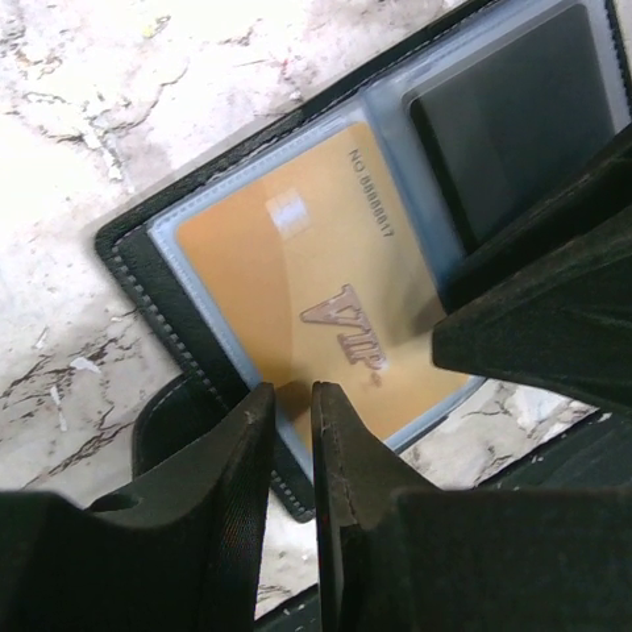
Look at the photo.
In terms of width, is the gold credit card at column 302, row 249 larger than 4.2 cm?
yes
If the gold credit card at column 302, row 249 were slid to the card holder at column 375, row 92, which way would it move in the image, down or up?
up
